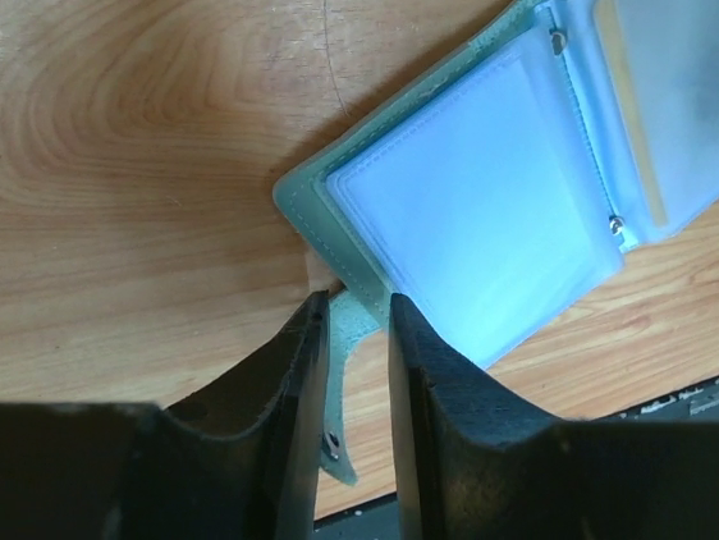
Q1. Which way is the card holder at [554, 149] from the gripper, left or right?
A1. The answer is right.

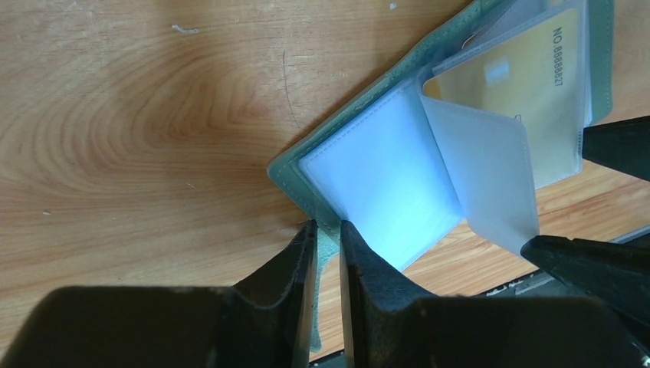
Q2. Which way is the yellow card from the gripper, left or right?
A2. The answer is right.

